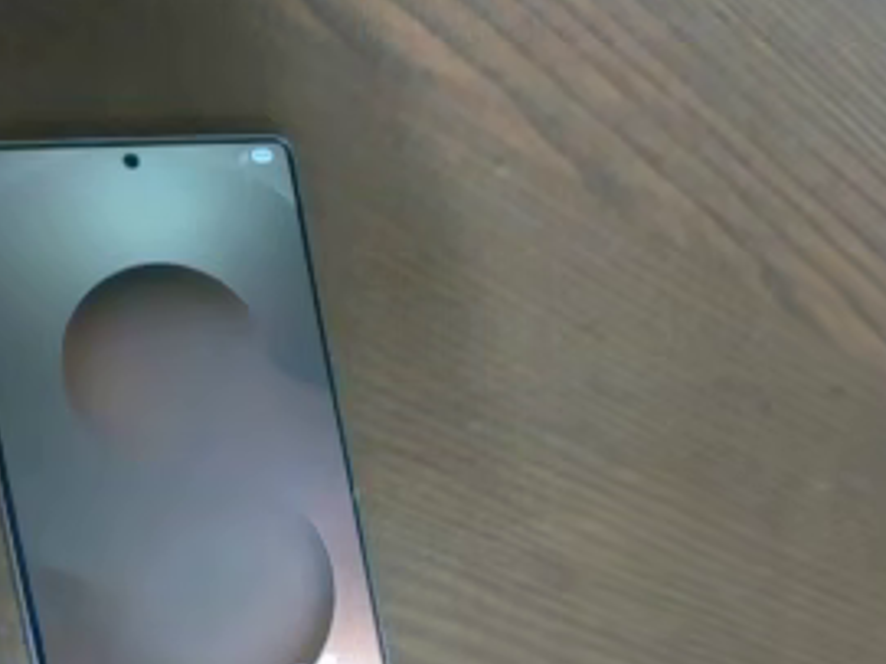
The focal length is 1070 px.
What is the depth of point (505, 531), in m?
0.299
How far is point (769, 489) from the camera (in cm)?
36.4
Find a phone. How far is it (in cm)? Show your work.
Pixel: (129, 240)
Edges: (6, 528), (347, 464)
Span in the image = √((347 - 6)² + (528 - 464)²) = 347 px
Real span ≈ 7.5 cm
Distance = focal length × real span / span in the image = 1070 × 7.5 / 347 = 23.1 cm
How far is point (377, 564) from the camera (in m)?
0.275
